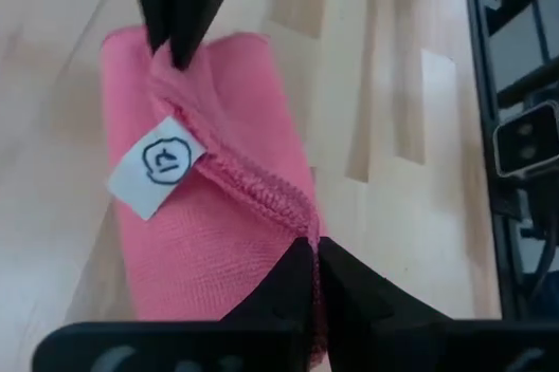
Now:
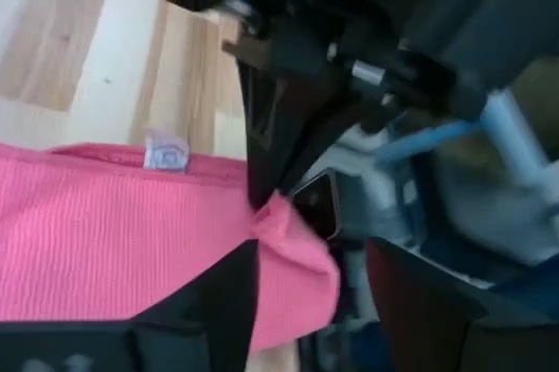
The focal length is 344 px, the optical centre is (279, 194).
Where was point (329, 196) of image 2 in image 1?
[552, 122]
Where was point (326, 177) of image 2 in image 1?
[547, 107]
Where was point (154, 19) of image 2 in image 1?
out of view
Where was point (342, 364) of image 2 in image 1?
[540, 279]
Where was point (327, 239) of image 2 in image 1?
[545, 162]
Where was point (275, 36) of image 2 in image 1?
out of view
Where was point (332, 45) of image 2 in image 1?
out of view
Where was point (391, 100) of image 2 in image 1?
moved
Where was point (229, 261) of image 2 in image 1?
on the gripper
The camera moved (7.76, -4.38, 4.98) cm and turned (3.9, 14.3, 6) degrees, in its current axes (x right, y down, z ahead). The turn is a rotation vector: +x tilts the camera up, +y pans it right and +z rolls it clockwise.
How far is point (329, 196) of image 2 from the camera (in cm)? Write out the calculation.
Match in image 1: (552, 122)
Lens distortion: small
Without the rotation = (552, 122) rotated by (-3.9, -14.3, -6) degrees = (425, 135)
Parallax in x = 425 - 329 = 96 px
Pixels from centre = 425 - 279 = 146 px
Depth = (focal length * move right - pixels from centre * move ahead) / parallax = (344 * 7.76 - 146 * 4.98) / 96 = (2669.44 - 727.08) / 96 = 1942.36 / 96 = 20.2 cm
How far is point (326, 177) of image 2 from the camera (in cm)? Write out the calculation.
Match in image 1: (547, 107)
Lens distortion: small
Without the rotation = (547, 107) rotated by (-3.9, -14.3, -6) degrees = (419, 122)
Parallax in x = 419 - 326 = 93 px
Pixels from centre = 419 - 279 = 140 px
Depth = (focal length * move right - pixels from centre * move ahead) / parallax = (344 * 7.76 - 140 * 4.98) / 93 = (2669.44 - 697.2) / 93 = 1972.24 / 93 = 21.2 cm
